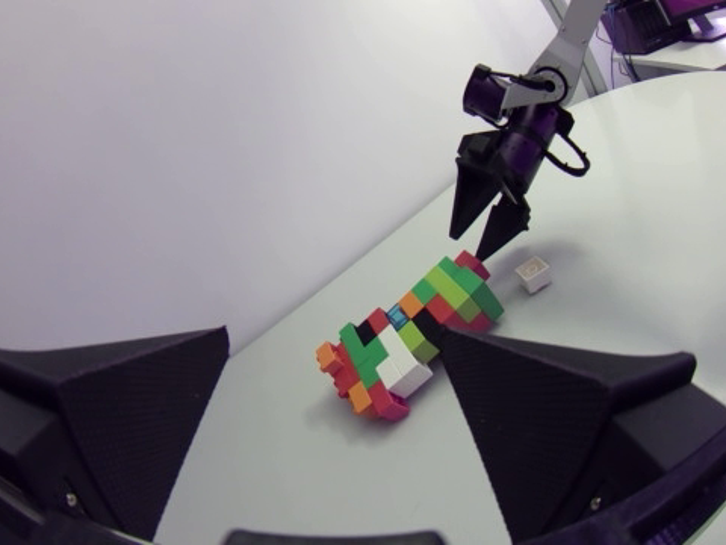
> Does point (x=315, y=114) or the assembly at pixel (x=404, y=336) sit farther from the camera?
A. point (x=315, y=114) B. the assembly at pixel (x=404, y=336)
A
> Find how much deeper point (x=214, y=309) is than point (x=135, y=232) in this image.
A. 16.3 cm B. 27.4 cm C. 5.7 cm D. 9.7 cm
D
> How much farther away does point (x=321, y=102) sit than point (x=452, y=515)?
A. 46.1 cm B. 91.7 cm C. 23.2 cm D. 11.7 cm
A
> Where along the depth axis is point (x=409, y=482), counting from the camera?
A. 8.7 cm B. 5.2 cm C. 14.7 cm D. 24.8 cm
D
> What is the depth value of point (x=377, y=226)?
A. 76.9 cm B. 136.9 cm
A
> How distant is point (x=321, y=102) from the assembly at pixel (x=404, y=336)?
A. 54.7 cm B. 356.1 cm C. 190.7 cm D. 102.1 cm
A
